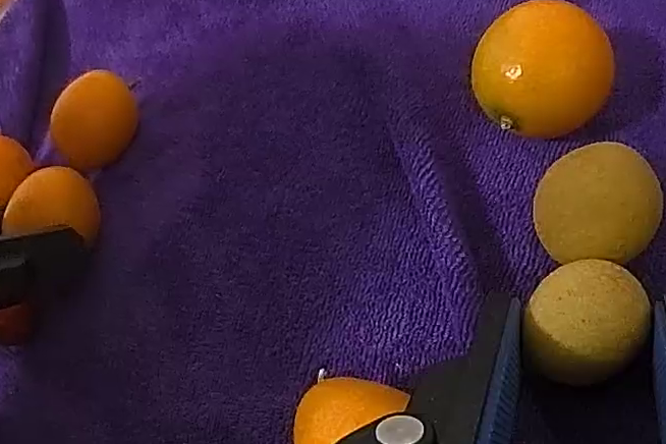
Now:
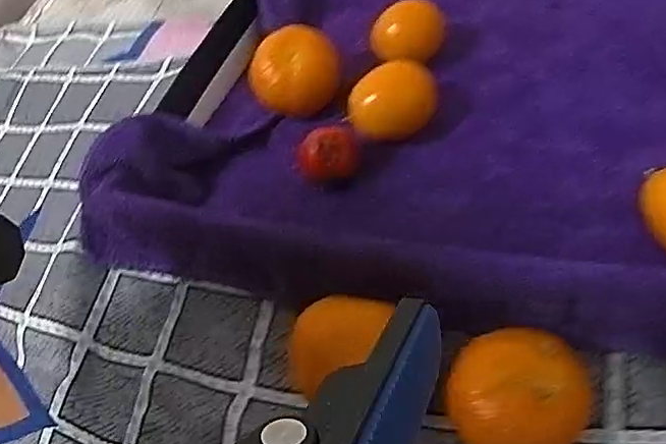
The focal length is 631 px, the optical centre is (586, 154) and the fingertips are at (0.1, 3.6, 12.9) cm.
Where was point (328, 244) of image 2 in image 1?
out of view
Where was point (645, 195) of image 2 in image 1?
[296, 428]
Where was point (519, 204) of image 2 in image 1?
[144, 428]
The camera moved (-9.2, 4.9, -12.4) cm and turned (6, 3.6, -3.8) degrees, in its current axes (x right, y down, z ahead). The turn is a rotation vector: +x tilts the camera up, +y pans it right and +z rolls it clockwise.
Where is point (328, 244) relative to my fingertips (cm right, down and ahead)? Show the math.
In image 1: out of view, so can't triangulate
Depth by eye ≈ 18.4 cm
Right of the camera ≈ -8.1 cm
Down from the camera ≈ 2.8 cm
Offset = (right, down, depth) - fingertips = (-8.1, 2.8, 18.4) - (0.1, 3.6, 12.9) = (-8.2, -0.8, 5.5) cm
Is that point where the fingertips would close? no
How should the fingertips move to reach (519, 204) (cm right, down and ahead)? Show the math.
In image 1: (144, 428)
Lens distortion: too large to triangulate
Depth by eye ≈ 23.4 cm
Right of the camera = (x - centre x) · depth / focal length = (519 - 586) · 23.4 / 631 = -2.5 cm
Down from the camera = (y - centre y) · depth / focal length = (204 - 154) · 23.4 / 631 = 1.9 cm
Offset = (right, down, depth) - fingertips = (-2.5, 1.9, 23.4) - (0.1, 3.6, 12.9) = (-2.6, -1.7, 10.5) cm
Is that point where the fingertips would close? no
